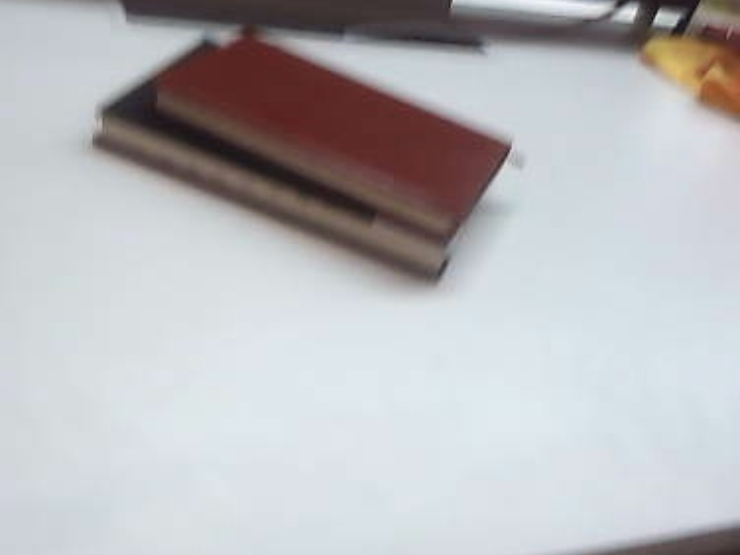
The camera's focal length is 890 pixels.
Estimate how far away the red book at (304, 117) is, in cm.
59.9
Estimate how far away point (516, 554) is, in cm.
39.5
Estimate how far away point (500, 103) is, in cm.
81.2
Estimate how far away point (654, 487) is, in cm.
45.2
